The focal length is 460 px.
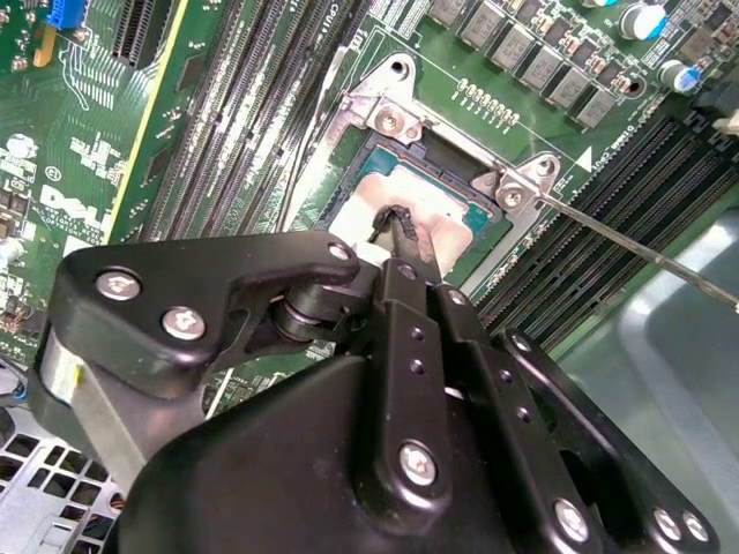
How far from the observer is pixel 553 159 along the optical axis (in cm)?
14.7

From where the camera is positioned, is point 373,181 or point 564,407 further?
point 373,181

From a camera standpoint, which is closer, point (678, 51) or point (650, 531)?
point (650, 531)

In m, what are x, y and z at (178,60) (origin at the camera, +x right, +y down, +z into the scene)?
(-0.046, -0.052, 0.110)

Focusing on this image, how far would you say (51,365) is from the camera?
2.98 inches

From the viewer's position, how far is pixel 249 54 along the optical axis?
13.1 cm

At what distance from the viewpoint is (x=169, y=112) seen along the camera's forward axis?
122 millimetres

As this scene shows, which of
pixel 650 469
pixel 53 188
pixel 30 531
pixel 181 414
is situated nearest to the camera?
pixel 181 414

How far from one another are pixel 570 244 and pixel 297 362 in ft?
0.40

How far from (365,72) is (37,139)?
0.11m

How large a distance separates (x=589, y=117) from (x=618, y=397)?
3.89 inches

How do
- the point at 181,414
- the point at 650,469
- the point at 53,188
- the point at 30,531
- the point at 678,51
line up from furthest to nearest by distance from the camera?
the point at 30,531 → the point at 53,188 → the point at 678,51 → the point at 650,469 → the point at 181,414

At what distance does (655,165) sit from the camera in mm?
147

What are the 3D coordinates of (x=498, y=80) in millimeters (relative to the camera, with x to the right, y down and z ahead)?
(39, -57, 135)

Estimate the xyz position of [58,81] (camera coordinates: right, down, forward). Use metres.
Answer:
(-0.095, -0.059, 0.138)

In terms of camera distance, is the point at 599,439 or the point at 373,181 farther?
the point at 373,181

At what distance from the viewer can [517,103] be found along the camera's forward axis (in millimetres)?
139

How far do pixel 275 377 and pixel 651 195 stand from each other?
164mm

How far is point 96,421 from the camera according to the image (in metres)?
0.07

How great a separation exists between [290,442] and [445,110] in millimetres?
111

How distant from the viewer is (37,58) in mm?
125

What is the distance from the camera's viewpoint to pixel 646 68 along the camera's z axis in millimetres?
132

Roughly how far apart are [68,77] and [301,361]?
13.3 centimetres
